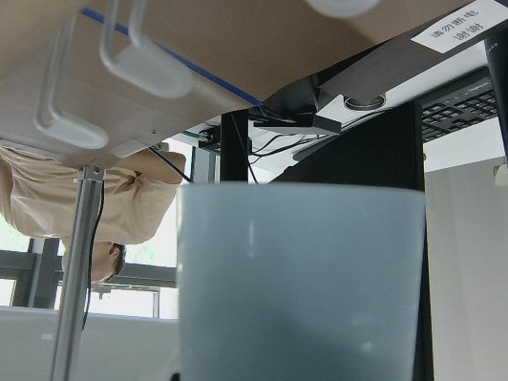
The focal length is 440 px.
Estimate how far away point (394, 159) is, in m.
0.43
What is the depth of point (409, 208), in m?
0.12
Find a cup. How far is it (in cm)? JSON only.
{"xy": [299, 275], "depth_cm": 11.0}
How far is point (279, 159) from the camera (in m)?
1.00
